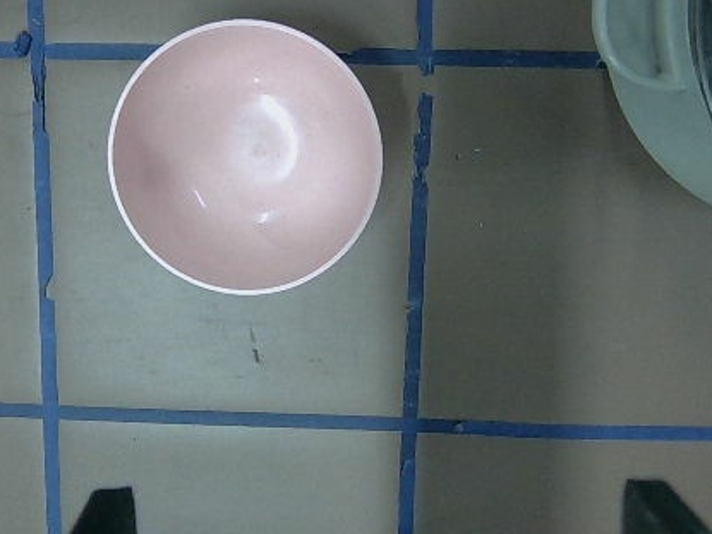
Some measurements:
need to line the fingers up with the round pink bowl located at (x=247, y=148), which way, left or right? left
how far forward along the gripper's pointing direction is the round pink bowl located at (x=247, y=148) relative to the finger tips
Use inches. 13.4 in
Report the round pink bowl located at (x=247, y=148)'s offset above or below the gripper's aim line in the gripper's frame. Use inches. up 2.5 in
